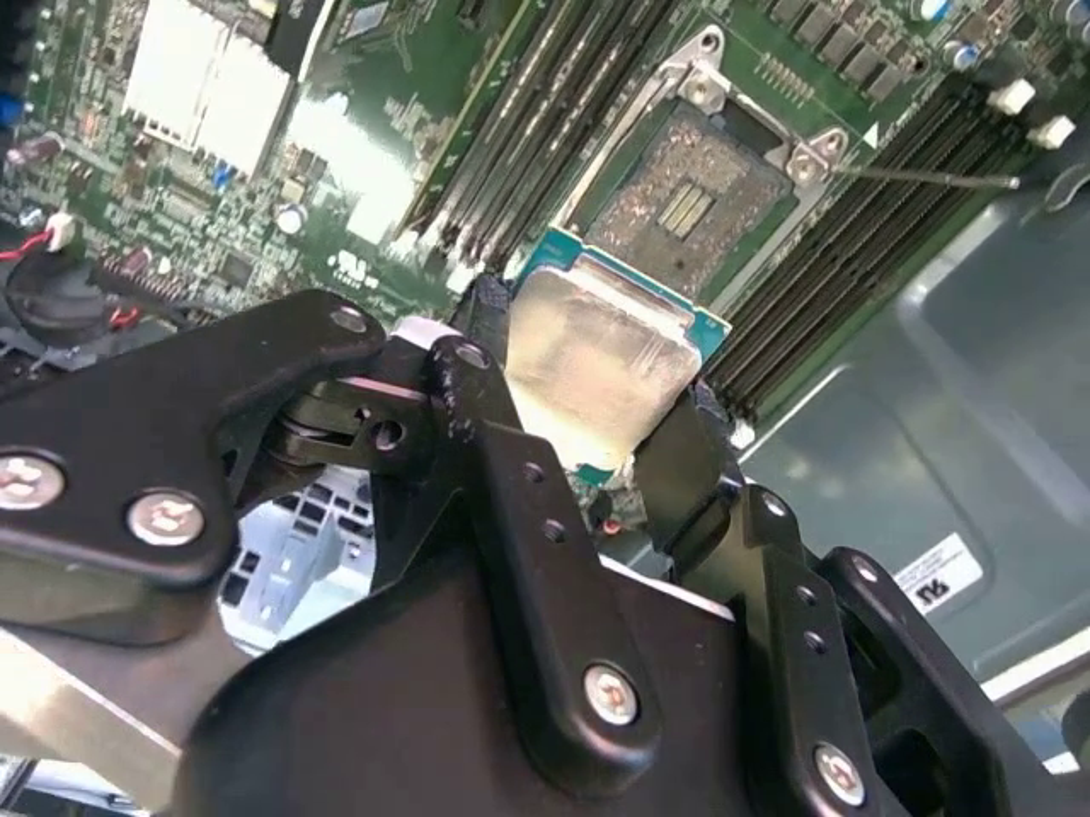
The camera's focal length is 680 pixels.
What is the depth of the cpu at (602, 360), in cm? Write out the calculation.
Actual span ≈ 4.3 cm
Edge pixels: (513, 290), (667, 411)
Span in pixels = √((667 - 513)² + (411 - 290)²) = 196 px
Distance = focal length × actual span / span in pixels = 680 × 4.3 / 196 = 14.9 cm
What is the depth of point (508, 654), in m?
0.066
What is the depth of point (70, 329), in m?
0.259
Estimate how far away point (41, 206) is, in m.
0.249
